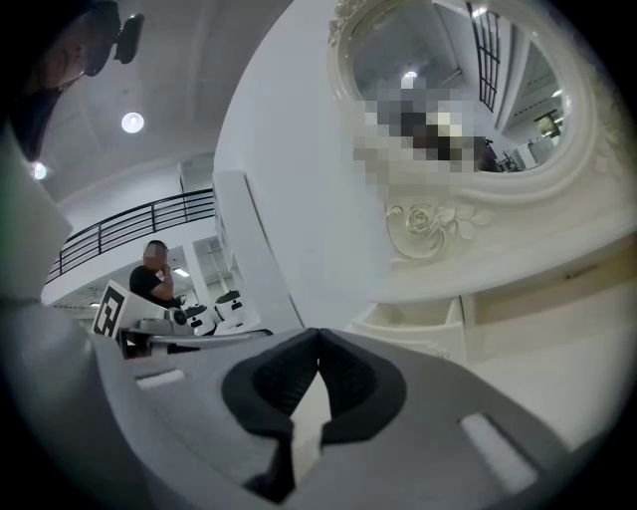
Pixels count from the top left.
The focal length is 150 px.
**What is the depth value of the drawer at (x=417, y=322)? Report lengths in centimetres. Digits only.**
21

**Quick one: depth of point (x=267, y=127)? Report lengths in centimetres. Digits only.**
66

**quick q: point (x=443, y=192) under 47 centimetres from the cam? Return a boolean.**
True

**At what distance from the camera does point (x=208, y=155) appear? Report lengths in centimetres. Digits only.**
312

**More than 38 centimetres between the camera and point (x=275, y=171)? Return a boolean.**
True

